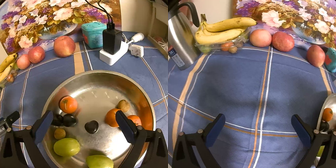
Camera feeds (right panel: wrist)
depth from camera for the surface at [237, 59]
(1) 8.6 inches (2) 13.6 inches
1
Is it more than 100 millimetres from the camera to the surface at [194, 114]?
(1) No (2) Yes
2
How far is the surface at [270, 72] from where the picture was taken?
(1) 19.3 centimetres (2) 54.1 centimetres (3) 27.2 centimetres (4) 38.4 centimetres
1
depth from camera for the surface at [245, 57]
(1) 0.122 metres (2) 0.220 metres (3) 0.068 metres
2
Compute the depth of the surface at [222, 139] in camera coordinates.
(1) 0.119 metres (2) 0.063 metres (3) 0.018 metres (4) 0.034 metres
1
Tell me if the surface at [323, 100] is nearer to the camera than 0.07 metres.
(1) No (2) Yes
1
